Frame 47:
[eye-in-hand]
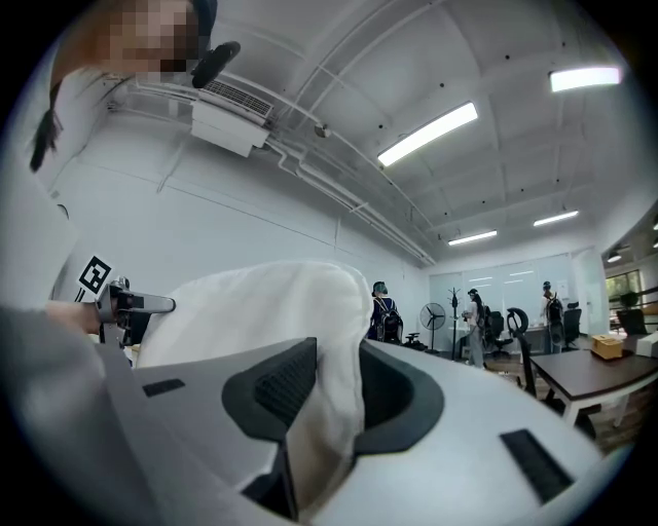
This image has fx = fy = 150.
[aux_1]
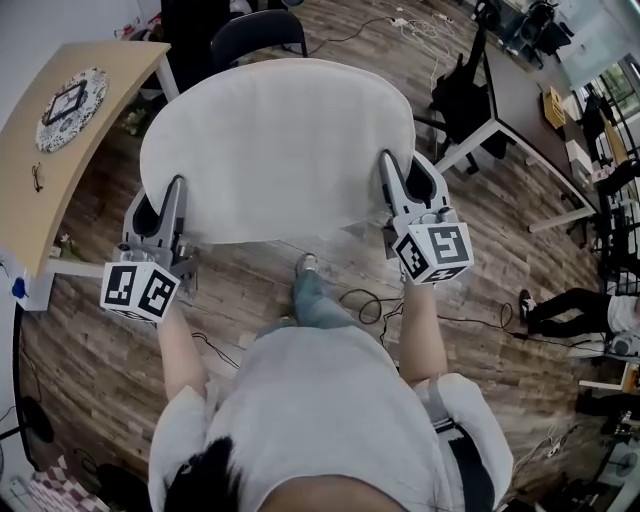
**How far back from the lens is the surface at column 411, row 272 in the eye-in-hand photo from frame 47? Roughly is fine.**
15 feet

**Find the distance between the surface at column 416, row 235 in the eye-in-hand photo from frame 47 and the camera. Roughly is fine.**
14 feet

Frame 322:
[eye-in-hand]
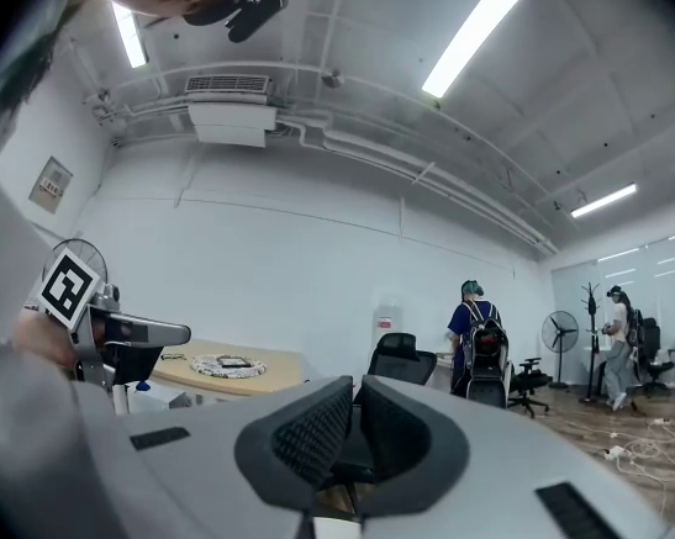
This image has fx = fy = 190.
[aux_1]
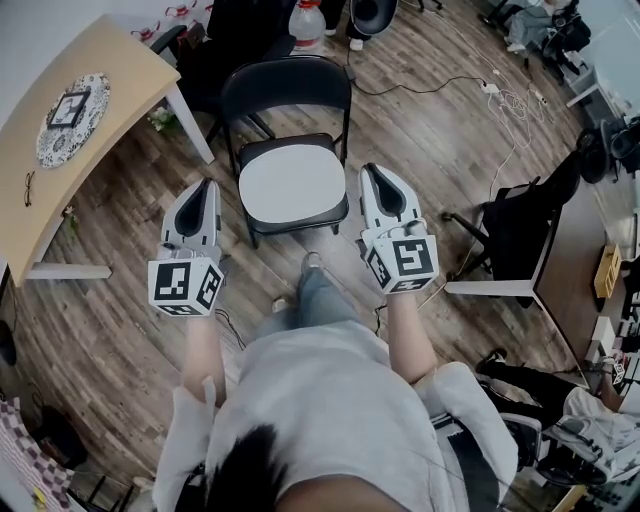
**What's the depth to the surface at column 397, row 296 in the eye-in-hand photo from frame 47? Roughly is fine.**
12 feet

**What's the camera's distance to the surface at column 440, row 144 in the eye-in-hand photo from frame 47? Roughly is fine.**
6 feet

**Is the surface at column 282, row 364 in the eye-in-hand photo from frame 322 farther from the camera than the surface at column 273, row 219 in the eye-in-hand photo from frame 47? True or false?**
False

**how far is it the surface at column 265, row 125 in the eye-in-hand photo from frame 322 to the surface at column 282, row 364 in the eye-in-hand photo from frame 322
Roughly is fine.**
7 feet

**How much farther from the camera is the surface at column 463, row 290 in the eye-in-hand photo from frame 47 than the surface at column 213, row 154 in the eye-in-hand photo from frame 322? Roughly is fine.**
5 feet

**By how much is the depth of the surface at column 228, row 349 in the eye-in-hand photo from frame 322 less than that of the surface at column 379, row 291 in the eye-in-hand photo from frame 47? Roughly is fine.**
3 feet

